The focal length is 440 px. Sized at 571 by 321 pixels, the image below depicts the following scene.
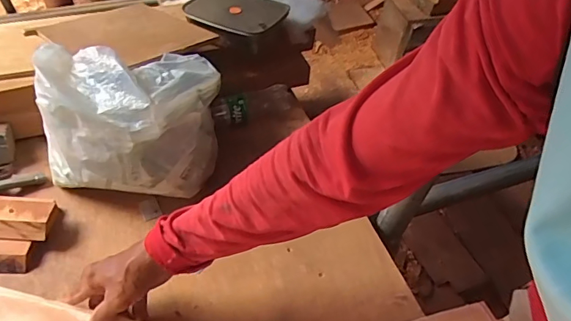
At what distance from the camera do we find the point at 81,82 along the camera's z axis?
0.630m

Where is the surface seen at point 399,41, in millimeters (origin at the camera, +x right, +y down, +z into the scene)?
(506, -529, 1985)

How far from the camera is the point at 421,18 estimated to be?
1.874 meters

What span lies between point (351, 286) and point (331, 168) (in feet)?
0.921

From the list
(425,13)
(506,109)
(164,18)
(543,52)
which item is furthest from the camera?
(425,13)

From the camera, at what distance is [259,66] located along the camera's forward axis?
2.783 feet

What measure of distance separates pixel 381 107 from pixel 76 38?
671mm

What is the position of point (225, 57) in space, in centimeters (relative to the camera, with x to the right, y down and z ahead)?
(-10.8, -18.6, 78.9)

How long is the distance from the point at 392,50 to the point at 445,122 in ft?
5.922

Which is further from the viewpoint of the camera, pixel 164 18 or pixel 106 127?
pixel 164 18

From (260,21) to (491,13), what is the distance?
0.569 m

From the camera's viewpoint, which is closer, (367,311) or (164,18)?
(367,311)

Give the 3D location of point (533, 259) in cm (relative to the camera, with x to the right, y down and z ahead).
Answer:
(12.1, 4.8, 22.2)

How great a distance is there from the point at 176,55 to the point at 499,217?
52.11 inches

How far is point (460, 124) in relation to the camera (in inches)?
12.46

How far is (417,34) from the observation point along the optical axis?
1.943 meters

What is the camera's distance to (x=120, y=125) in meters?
0.602

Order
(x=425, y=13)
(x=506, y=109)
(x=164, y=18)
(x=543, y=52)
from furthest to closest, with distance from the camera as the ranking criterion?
(x=425, y=13), (x=164, y=18), (x=506, y=109), (x=543, y=52)

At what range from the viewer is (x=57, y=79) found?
0.626 meters

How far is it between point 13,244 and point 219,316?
12.40 inches

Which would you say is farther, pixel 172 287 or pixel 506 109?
pixel 172 287

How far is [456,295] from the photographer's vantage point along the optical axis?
57.31 inches

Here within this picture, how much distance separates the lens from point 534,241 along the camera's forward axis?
0.223 metres
